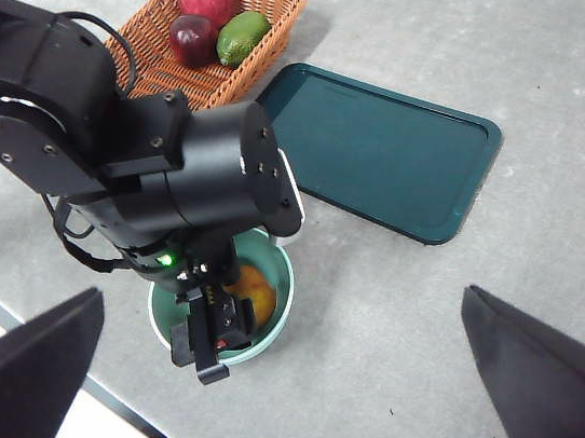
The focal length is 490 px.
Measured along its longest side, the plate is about 27.0 cm.
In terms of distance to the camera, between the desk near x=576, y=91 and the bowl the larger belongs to the desk.
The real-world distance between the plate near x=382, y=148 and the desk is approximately 22.3 cm.
